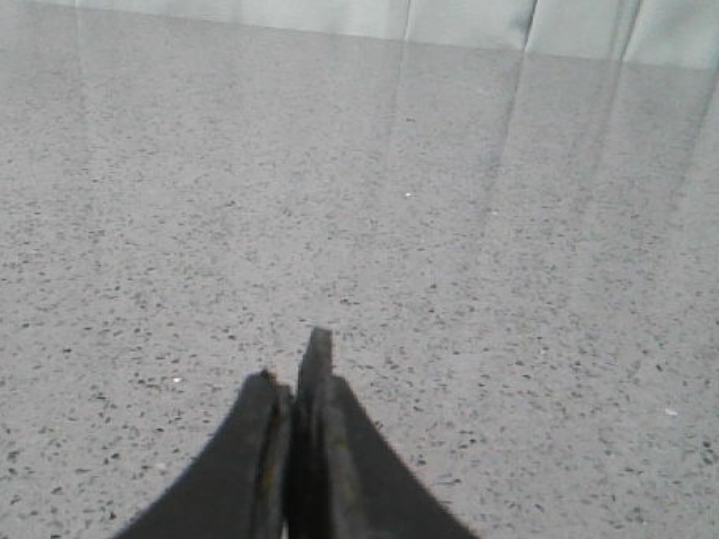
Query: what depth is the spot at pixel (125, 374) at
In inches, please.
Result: 9 in or so.
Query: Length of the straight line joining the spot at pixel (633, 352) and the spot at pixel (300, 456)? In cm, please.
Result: Looks like 21 cm.
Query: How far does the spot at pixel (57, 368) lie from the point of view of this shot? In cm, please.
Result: I'd say 24 cm.
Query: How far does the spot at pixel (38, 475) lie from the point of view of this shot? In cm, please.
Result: It's roughly 20 cm from the lens.
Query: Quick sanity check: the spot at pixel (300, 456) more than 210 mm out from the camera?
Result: no
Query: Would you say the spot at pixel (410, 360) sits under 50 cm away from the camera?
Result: yes
